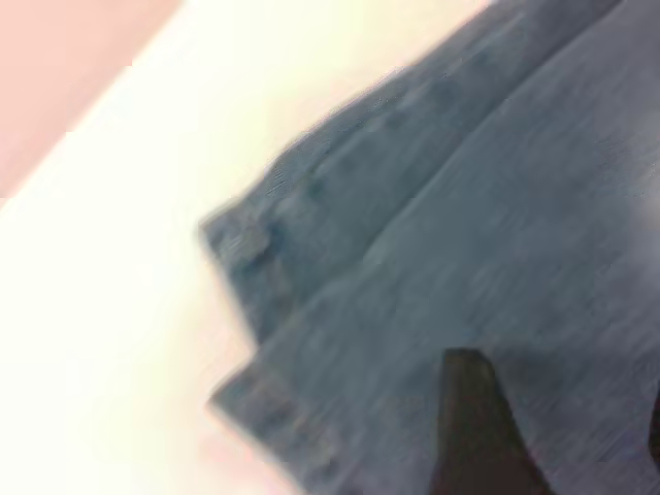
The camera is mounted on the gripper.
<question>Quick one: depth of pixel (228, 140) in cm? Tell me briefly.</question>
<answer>23.4 cm.</answer>
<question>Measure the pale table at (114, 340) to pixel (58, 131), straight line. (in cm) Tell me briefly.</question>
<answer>They're about 8.9 cm apart.</answer>
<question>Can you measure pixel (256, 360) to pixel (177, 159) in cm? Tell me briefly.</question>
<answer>Estimated: 8.3 cm.</answer>
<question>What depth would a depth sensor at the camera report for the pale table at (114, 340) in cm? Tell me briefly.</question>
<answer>I'd estimate 22.1 cm.</answer>
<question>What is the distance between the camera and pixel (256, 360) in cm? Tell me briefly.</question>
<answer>It's 20.4 cm away.</answer>
